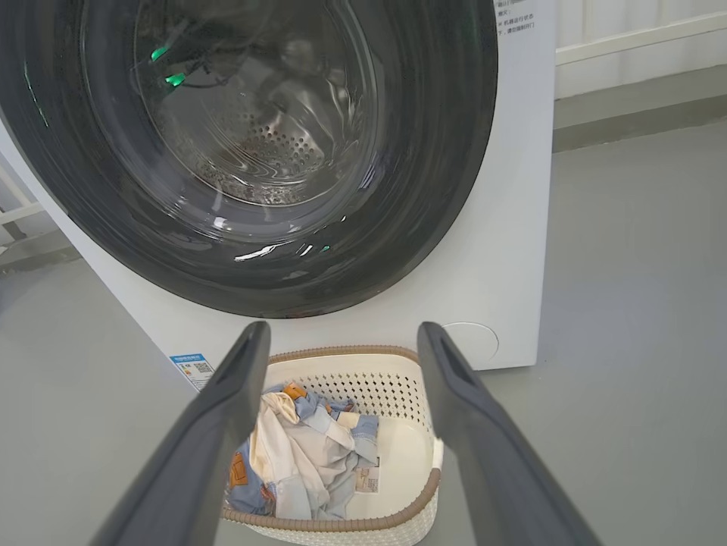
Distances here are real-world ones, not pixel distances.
The distance separating point x=583, y=422 and point x=385, y=482 is roughly 10 in.
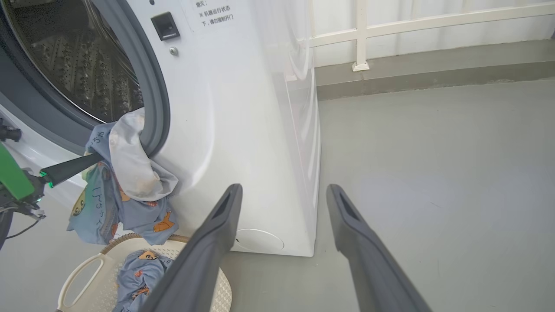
The distance separating point x=280, y=64 and point x=77, y=64 is roughly 21 in.
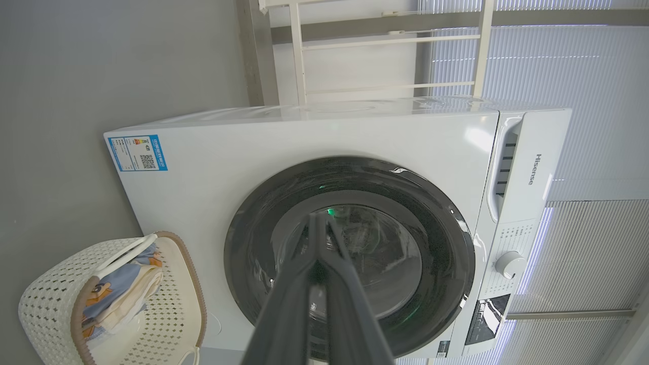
The distance separating point x=601, y=240 and point x=425, y=247 is roughly 61 in.
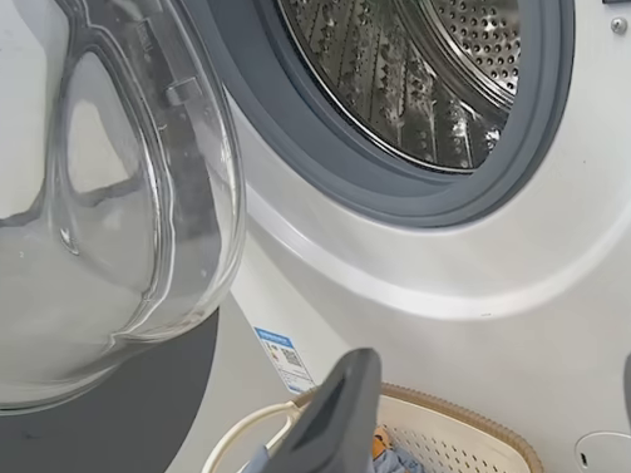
The distance separating point x=576, y=97 and point x=503, y=287 is roughly 7 in.
